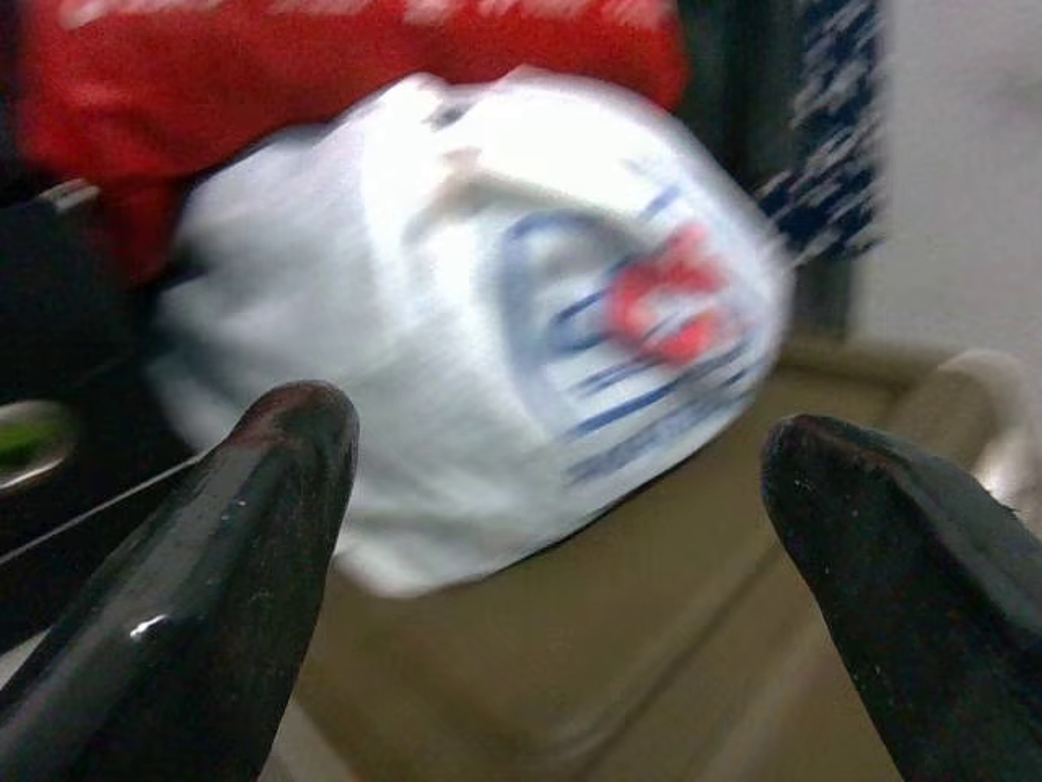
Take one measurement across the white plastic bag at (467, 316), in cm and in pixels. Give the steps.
True size ≈ 23.4 cm
Opposite edges: (339, 122), (597, 512)
Size in the image = √((597 − 339)² + (512 − 122)²) = 468 px
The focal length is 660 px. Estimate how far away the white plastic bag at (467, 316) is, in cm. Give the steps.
Depth = focal length × true size / size in the image = 660 × 23.4 / 468 = 33.0 cm
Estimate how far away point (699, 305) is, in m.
0.345
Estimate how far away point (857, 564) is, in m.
0.080
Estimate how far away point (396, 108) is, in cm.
33.6
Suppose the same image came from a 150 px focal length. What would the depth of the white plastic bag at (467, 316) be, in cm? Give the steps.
Depth = focal length × true size / size in the image = 150 × 23.4 / 468 = 7.5 cm
